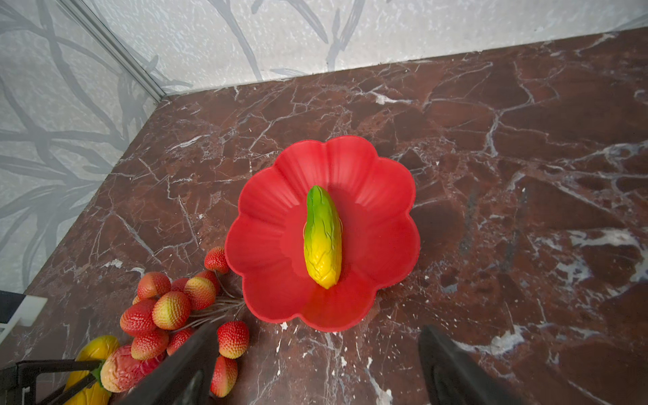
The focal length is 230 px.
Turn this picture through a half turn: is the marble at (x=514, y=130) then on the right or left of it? left
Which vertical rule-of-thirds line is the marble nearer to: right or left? right
